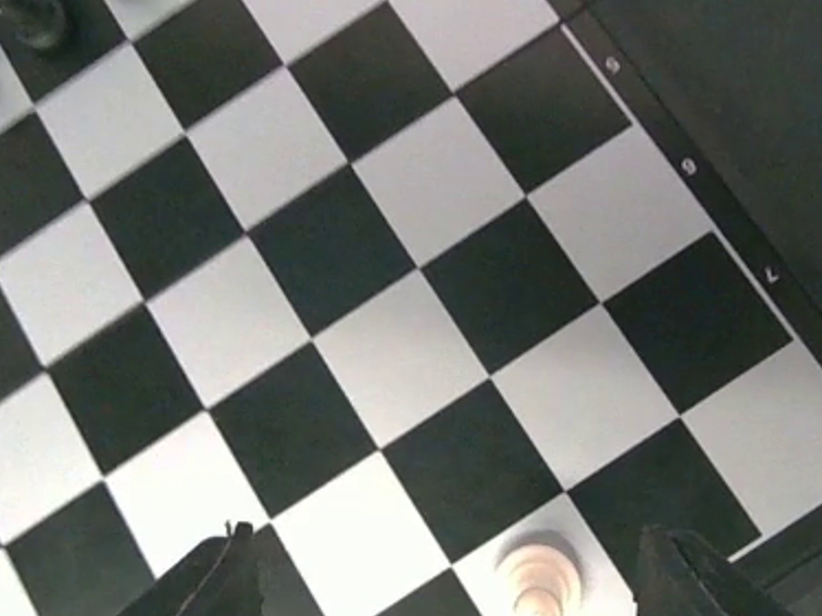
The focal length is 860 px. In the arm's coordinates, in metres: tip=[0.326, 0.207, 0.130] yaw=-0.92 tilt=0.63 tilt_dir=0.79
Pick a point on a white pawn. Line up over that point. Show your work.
White pawn: at (537, 573)
Spot straight below the gripper: (493, 501)
Gap right in the picture ≈ 0.010 m
Gap up in the picture ≈ -0.015 m
Picture right, in the arm's axes = (cos(yaw), sin(yaw)) = (cos(-0.92), sin(-0.92)) = (0.606, -0.796)
Picture up, in the arm's axes = (-sin(yaw), cos(yaw)) = (0.796, 0.606)
Move = gap right * picture right + gap up * picture up = 0.010 * (0.606, -0.796) + (-0.015) * (0.796, 0.606) = (-0.006, -0.017) m
Target = tip + move = (0.326, 0.207) + (-0.006, -0.017) = (0.320, 0.190) m
Distance to move = sqrt((-0.006)^2 + (-0.017)^2) = 0.018 m
Already lined up (within 0.02 m)? 0.018 < 0.02, so yes
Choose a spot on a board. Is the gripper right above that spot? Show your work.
Board: at (341, 254)
Spot straight below the gripper: (493, 501)
Gap right in the picture ≈ -0.037 m
Gap up in the picture ≈ 0.059 m
Picture right, in the arm's axes = (cos(yaw), sin(yaw)) = (cos(-0.92), sin(-0.92)) = (0.606, -0.796)
Picture up, in the arm's axes = (-sin(yaw), cos(yaw)) = (0.796, 0.606)
Move = gap right * picture right + gap up * picture up = -0.037 * (0.606, -0.796) + 0.059 * (0.796, 0.606) = (0.025, 0.065) m
Target = tip + move = (0.326, 0.207) + (0.025, 0.065) = (0.351, 0.272) m
Distance to move = sqrt(0.025^2 + 0.065^2) = 0.070 m
Lined up (within 0.02 m)? 0.070 >= 0.02, so no
